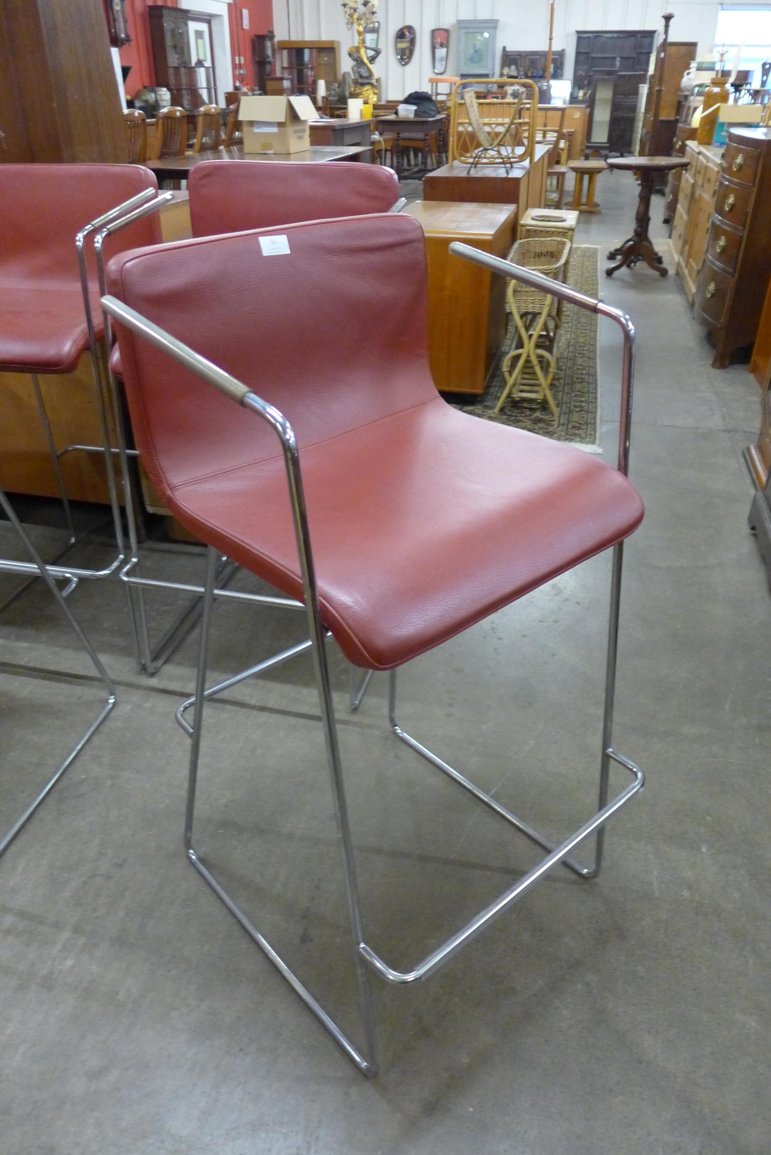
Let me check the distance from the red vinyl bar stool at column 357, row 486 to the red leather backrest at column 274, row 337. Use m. 0.22
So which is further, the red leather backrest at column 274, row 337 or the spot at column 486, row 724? spot at column 486, row 724
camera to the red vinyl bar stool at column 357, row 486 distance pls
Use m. 1.27
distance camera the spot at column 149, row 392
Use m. 1.20
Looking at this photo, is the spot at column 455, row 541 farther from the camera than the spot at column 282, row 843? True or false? false
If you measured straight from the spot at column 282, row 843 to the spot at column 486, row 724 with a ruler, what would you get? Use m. 0.45
